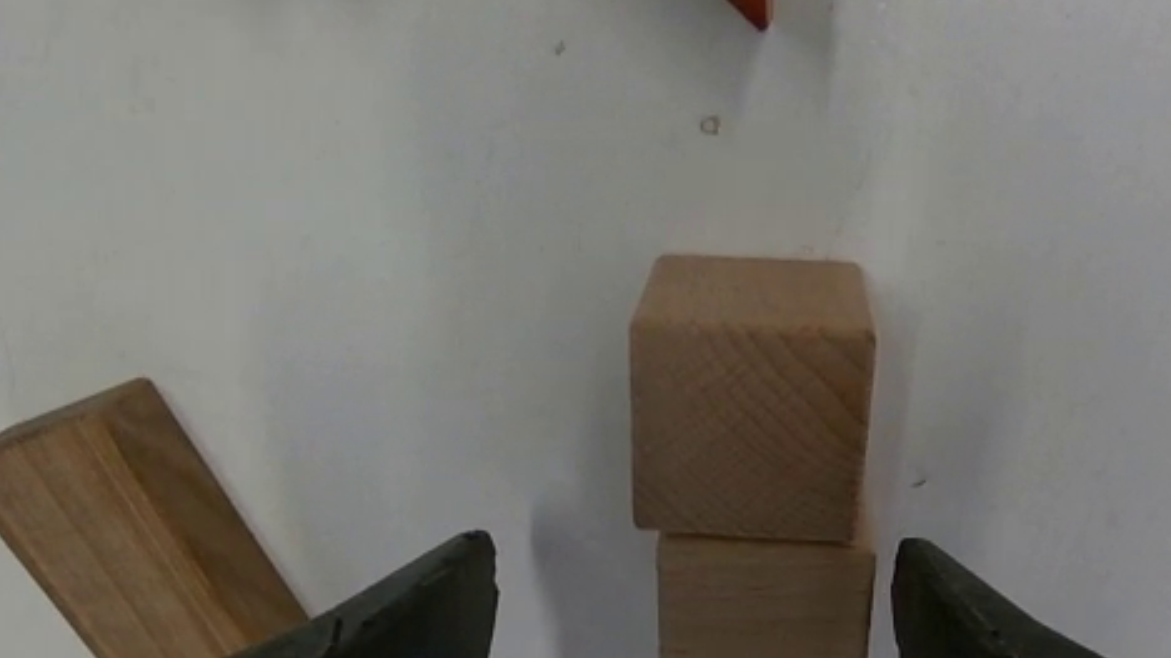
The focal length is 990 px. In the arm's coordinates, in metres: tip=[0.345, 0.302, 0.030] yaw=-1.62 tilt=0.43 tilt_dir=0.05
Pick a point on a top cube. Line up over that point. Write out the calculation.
Top cube: at (751, 351)
Spot straight below the gripper: (690, 557)
Error right in the image ≈ 0.009 m
Error up in the image ≈ 0.038 m
Image right, in the arm's axes = (cos(yaw), sin(yaw)) = (cos(-1.62), sin(-1.62)) = (-0.049, -0.999)
Image up, in the arm's axes = (-sin(yaw), cos(yaw)) = (0.999, -0.049)
Move = error right × image right + error up × image up = 0.009 × (-0.049, -0.999) + 0.038 × (0.999, -0.049) = (0.038, -0.011) m
Target = tip + move = (0.345, 0.302) + (0.038, -0.011) = (0.383, 0.291) m
Length of the move = √(0.038² + (-0.011)²) = 0.040 m
Lined up before moving (within 0.02 m)? 0.040 ≥ 0.02, so no
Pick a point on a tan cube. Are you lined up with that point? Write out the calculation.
Tan cube: at (764, 616)
Spot straight below the gripper: (690, 557)
Error right in the image ≈ 0.012 m
Error up in the image ≈ 0.000 m
Image right, in the arm's axes = (cos(yaw), sin(yaw)) = (cos(-1.62), sin(-1.62)) = (-0.049, -0.999)
Image up, in the arm's axes = (-sin(yaw), cos(yaw)) = (0.999, -0.049)
Move = error right × image right + error up × image up = 0.012 × (-0.049, -0.999) + 0.000 × (0.999, -0.049) = (-0.001, -0.012) m
Target = tip + move = (0.345, 0.302) + (-0.001, -0.012) = (0.344, 0.290) m
Length of the move = √((-0.001)² + (-0.012)²) = 0.012 m
Lined up (within 0.02 m)? 0.012 < 0.02, so yes
